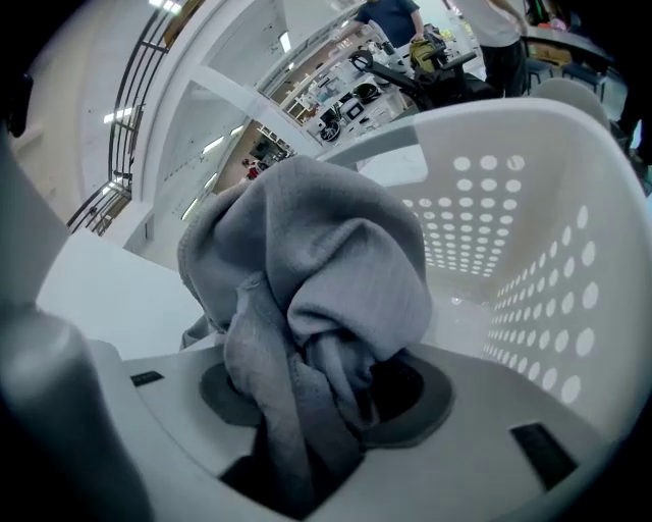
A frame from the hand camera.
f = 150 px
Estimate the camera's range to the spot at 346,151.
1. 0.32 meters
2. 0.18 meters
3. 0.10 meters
3. 0.10 meters
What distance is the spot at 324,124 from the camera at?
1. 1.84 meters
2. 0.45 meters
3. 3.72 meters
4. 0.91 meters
1. 1.84 meters
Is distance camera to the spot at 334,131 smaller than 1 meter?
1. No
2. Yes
1. No
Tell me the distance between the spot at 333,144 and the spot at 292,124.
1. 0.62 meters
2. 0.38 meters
1. 0.62 meters
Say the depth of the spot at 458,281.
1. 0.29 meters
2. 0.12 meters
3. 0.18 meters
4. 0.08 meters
3. 0.18 meters
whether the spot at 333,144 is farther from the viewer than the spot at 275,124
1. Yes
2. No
1. Yes
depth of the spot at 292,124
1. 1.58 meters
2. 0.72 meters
1. 1.58 meters
